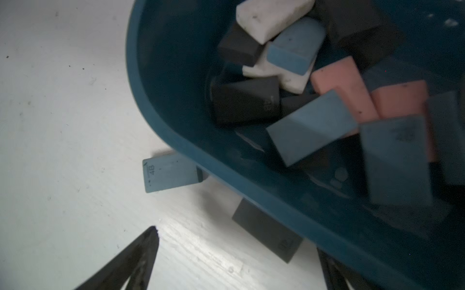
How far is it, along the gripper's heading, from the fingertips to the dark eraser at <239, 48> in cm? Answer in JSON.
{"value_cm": 5.3}
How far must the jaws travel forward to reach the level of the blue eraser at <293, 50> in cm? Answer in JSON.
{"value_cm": 4.4}
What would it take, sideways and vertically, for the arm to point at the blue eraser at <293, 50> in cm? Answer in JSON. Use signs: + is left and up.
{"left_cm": -3.3, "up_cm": 9.1}
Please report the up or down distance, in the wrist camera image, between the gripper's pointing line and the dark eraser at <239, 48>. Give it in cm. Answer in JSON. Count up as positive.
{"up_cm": 9.2}
